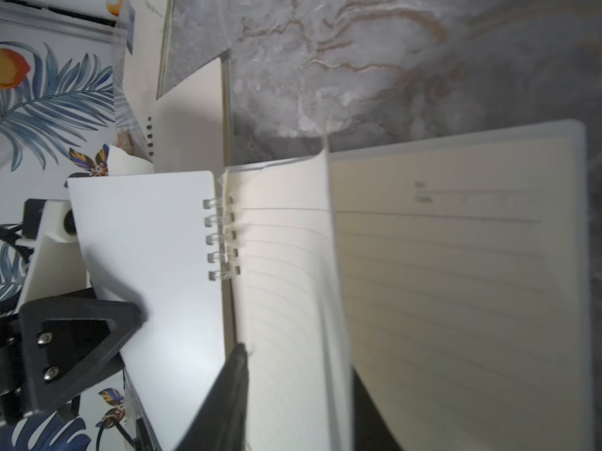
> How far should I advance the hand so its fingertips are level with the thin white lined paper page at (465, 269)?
About 1.0 centimeters.
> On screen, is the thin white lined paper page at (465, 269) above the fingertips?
Yes.
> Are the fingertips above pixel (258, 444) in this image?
Yes.
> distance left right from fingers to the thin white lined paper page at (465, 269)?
Should be 5.4 centimeters right.
